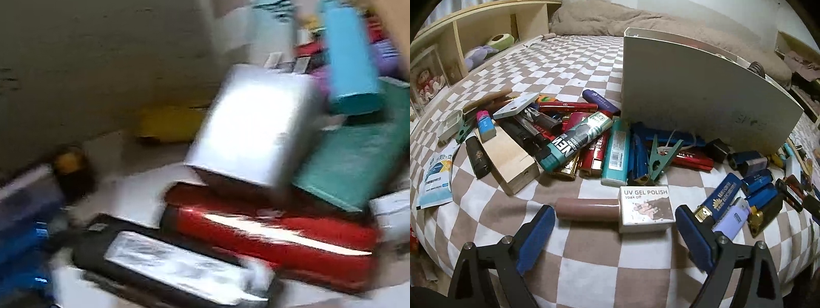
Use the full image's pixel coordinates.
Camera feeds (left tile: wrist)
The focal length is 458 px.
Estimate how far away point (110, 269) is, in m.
0.15
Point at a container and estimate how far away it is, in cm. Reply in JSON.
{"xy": [1, 65], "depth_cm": 17.6}
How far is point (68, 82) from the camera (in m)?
0.19
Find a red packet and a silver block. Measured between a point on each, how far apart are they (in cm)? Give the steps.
Red packet: pixel (268, 235), depth ≈ 14.6 cm
Silver block: pixel (257, 132), depth ≈ 15.7 cm
Difference across the image ≈ 3.4 cm
Depth difference = 15.7 - 14.6 = 1.1 cm
Straight-line distance = √(difference across the image² + depth difference²) = √(3.4² + 1.1²) = 3.6 cm
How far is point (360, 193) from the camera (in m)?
0.15
